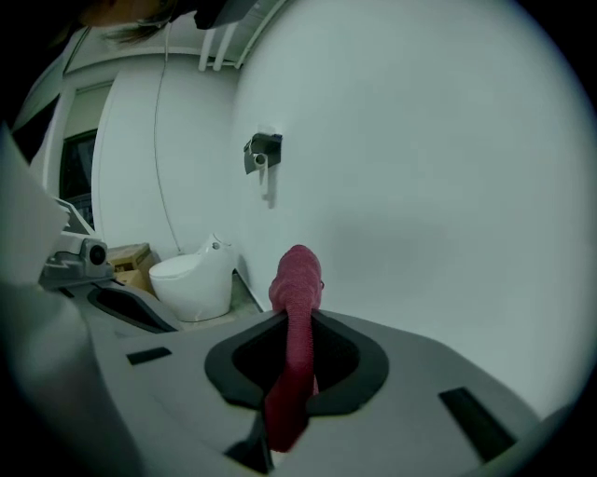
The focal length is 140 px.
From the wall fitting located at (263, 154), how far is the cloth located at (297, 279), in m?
0.541 m

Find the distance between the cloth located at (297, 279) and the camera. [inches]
4.3 in

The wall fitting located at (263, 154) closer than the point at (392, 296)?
No

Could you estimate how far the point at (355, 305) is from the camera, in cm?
33.2 cm

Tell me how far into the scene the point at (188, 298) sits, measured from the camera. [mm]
758 mm

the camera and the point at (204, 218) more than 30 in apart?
Yes

